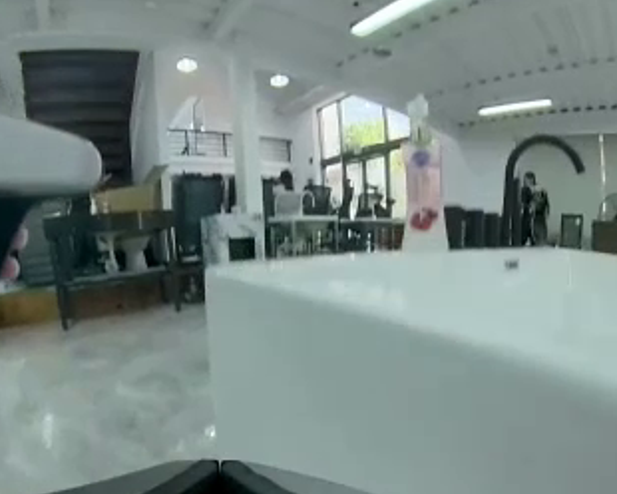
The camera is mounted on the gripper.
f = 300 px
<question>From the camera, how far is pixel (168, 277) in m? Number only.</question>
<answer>2.73</answer>
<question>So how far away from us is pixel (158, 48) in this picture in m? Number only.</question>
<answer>2.80</answer>
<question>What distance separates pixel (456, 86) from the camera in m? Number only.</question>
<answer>4.74</answer>
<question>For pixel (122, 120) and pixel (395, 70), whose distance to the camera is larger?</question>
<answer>pixel (395, 70)</answer>
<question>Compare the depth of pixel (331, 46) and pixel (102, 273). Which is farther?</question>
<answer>pixel (331, 46)</answer>
